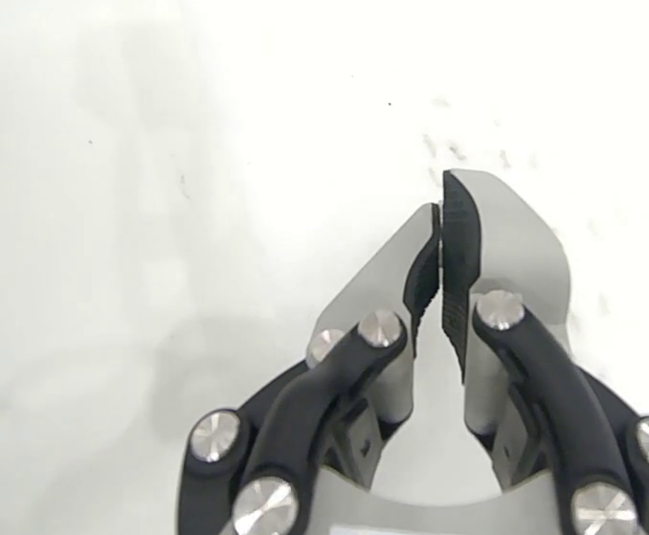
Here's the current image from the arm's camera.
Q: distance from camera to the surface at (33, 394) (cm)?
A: Somewhere near 17 cm.
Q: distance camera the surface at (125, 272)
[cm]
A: Approximately 17 cm.
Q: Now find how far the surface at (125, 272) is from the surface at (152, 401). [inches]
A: Straight line: 2 in.
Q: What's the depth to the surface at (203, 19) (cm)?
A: Roughly 18 cm.
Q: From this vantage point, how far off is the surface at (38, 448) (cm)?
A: Somewhere near 17 cm.
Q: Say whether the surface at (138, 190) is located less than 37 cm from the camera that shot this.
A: yes
